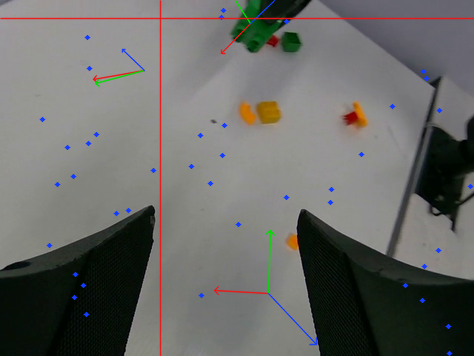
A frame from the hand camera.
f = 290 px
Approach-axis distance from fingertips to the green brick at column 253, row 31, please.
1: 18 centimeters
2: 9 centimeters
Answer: 1
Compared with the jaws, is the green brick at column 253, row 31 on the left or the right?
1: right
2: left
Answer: 1
